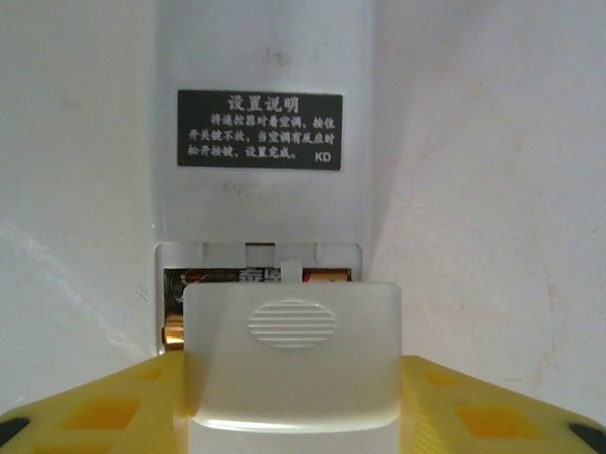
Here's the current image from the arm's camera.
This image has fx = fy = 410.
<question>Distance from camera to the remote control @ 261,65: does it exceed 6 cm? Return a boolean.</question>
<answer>true</answer>
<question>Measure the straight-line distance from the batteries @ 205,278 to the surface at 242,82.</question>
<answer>About 4.6 cm apart.</answer>
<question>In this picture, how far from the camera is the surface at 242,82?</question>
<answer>It's 9.0 cm away.</answer>
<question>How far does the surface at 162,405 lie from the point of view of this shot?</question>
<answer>About 6.7 cm from the camera.</answer>
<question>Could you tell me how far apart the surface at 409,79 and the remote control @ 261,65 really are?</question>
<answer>Close to 4.5 cm.</answer>
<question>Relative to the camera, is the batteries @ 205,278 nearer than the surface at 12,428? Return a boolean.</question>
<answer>false</answer>
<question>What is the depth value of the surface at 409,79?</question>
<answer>About 11.2 cm.</answer>
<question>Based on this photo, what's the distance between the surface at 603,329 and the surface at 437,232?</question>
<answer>Roughly 6.1 cm.</answer>
